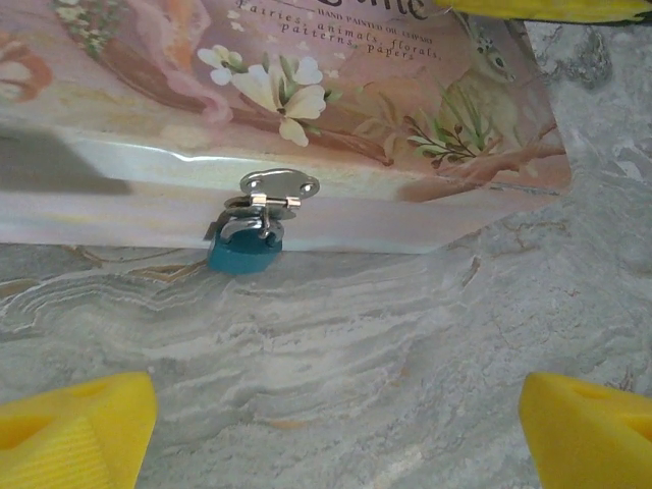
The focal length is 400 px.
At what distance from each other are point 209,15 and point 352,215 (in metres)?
0.080

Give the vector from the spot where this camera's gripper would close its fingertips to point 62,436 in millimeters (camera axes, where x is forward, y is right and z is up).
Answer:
(-29, -45, 4)

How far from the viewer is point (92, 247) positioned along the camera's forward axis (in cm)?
15.7

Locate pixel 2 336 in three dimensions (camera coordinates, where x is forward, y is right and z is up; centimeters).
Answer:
(13.7, -11.4, -3.2)

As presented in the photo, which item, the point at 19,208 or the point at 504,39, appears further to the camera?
the point at 504,39

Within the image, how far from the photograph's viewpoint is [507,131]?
0.496 ft

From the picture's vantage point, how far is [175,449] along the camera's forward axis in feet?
0.485

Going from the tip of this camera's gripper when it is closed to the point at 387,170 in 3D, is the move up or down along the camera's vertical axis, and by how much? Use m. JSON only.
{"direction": "up", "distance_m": 0.057}

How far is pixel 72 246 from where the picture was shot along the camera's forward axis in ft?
0.506

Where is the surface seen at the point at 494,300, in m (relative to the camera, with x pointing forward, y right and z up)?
(0.238, 0.098, -0.033)

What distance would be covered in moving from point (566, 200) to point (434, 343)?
17.7 cm

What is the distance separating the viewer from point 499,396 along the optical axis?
0.716 feet

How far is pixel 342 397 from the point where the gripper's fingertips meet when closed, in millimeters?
94

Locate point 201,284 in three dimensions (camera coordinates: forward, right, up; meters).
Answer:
(0.170, -0.055, -0.017)

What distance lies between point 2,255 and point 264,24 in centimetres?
12.4

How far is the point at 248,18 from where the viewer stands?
0.115m

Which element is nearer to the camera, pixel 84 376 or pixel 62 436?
pixel 62 436

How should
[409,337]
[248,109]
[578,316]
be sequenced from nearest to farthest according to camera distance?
[248,109] < [409,337] < [578,316]

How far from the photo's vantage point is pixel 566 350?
9.88 inches

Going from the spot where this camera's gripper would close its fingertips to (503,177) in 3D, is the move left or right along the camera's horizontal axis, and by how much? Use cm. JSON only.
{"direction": "right", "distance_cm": 6.0}

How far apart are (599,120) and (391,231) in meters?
0.306

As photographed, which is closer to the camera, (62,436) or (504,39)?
(62,436)

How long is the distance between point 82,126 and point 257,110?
41mm

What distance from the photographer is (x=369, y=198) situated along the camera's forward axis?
136mm

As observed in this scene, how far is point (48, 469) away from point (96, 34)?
0.301 feet

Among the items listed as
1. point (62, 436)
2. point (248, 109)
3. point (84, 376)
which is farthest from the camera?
point (84, 376)

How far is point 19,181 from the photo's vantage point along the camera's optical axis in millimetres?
102
